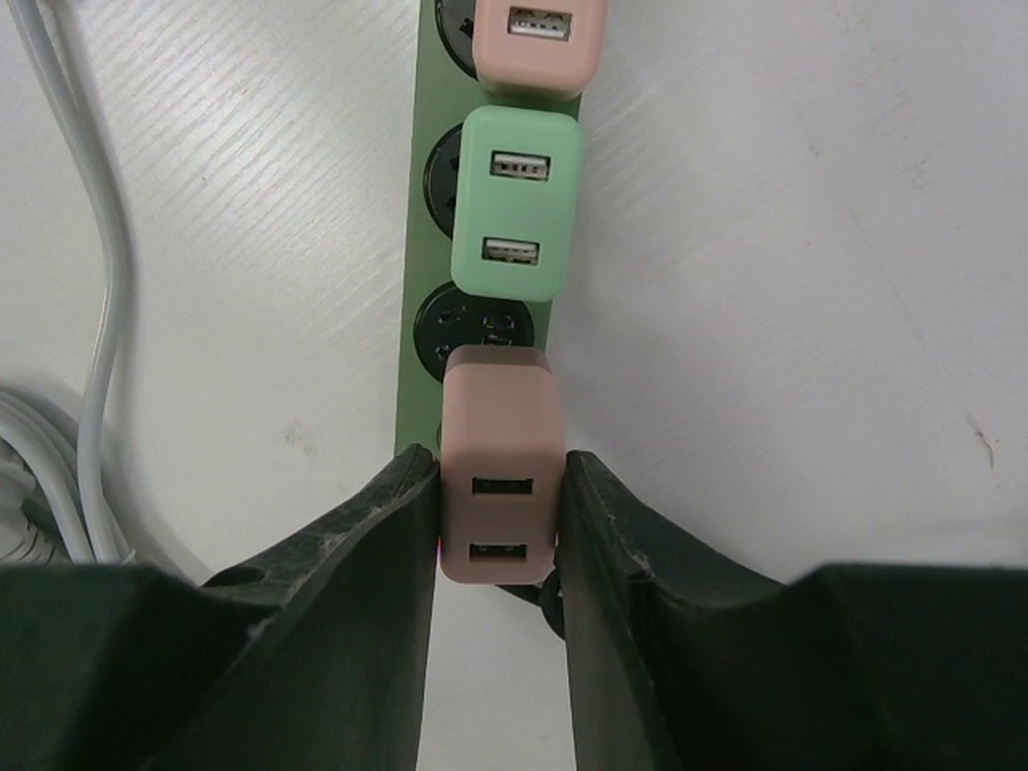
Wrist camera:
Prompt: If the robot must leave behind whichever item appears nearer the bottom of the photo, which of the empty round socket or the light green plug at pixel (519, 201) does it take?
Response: the light green plug

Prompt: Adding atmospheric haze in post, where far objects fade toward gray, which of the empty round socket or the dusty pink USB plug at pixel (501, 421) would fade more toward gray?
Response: the empty round socket

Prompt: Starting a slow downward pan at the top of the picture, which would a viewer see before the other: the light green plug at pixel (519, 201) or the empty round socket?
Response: the light green plug

